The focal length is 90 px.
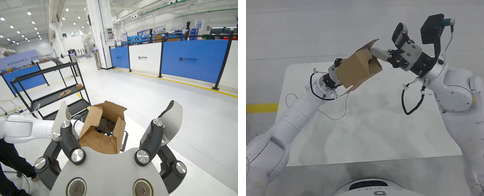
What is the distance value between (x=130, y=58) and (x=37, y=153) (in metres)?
3.71

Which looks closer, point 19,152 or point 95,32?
point 19,152

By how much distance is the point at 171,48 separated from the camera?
225.8 cm

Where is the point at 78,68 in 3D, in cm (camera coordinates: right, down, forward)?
(-57.4, -45.6, 147.3)

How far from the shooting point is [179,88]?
6.616 feet

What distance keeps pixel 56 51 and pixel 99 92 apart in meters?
4.50

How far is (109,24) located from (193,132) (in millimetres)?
4533

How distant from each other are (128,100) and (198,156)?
1.36m

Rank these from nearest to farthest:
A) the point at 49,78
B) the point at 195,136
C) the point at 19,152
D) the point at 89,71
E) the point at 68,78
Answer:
the point at 195,136, the point at 19,152, the point at 49,78, the point at 68,78, the point at 89,71

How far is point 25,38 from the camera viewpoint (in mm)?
4308

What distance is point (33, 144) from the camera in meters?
1.41

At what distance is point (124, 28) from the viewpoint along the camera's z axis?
506.1 cm

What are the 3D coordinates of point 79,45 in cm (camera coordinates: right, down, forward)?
(-194.7, -298.9, 514.3)

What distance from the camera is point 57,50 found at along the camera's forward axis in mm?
5003

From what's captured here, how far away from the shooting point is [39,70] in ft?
3.77

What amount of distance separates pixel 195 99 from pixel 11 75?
5049 mm

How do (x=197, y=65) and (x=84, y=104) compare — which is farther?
(x=197, y=65)

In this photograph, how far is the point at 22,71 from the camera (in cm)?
286.7

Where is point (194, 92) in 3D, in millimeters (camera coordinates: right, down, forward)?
(1783, -93, 1809)

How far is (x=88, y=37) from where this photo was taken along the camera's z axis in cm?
501.8

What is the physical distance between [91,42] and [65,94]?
484.3cm

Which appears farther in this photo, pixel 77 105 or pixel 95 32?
pixel 95 32

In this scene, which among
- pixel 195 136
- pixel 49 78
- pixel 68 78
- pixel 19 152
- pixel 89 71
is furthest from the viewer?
pixel 89 71
